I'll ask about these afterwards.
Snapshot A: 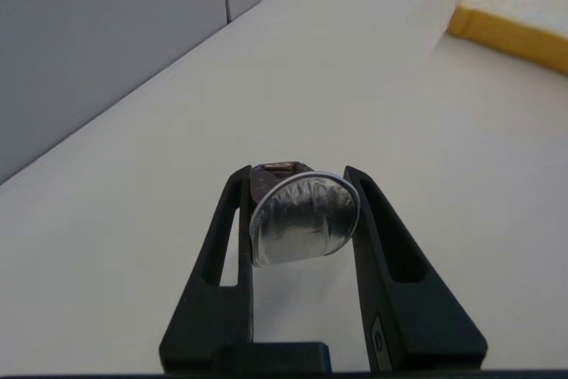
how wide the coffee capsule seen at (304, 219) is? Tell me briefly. Around 32 millimetres across.
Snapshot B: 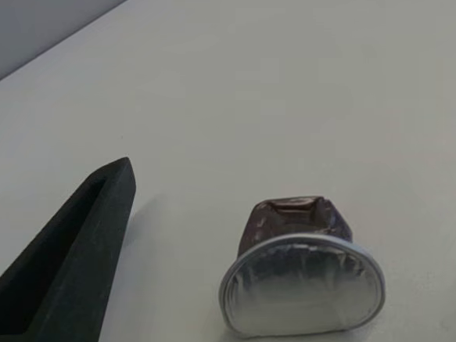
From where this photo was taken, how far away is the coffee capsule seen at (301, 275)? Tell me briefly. Somewhere near 107 millimetres.
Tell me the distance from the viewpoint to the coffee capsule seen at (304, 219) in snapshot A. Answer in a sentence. It's roughly 98 millimetres from the lens.
